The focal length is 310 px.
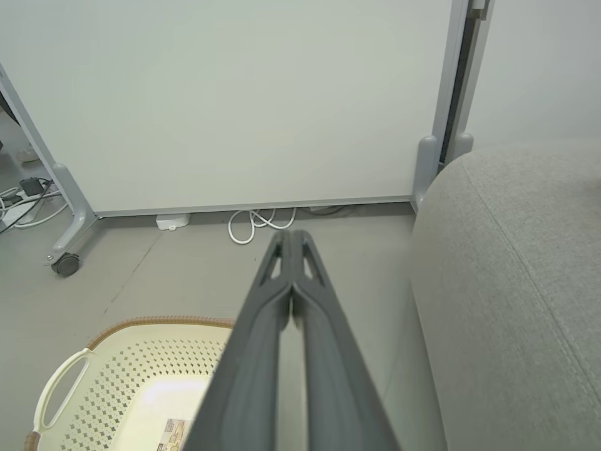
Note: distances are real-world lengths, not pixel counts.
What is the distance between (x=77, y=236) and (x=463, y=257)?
945 mm

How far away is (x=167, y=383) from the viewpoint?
53.1cm

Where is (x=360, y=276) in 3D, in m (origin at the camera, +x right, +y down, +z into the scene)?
(0.137, 0.118, 0.712)

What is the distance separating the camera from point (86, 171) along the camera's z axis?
80.4 cm

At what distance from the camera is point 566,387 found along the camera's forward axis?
196 millimetres

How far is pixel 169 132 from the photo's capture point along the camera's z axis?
28.52 inches

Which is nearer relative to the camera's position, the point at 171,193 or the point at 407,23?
the point at 407,23

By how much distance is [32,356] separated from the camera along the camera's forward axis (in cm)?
61.3

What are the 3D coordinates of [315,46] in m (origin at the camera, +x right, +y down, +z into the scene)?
(0.030, -0.356, 0.599)

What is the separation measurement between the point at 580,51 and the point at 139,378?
1.030 metres

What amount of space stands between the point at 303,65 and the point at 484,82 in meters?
0.378

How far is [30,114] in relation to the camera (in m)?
0.707

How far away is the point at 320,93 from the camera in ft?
2.151

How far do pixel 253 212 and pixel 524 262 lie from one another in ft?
2.437

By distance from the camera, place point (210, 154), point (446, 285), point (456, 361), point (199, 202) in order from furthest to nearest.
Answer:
point (199, 202)
point (210, 154)
point (446, 285)
point (456, 361)

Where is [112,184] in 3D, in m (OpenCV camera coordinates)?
(-0.521, -0.114, 0.826)

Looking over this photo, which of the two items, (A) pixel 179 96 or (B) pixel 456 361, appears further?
(A) pixel 179 96

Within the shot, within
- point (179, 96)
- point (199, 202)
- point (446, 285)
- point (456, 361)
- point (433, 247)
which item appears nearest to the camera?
point (456, 361)

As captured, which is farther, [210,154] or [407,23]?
[210,154]

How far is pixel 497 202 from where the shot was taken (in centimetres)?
33.4

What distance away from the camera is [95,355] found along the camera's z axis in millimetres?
447

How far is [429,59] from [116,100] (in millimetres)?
685

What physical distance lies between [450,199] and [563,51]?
0.483 metres
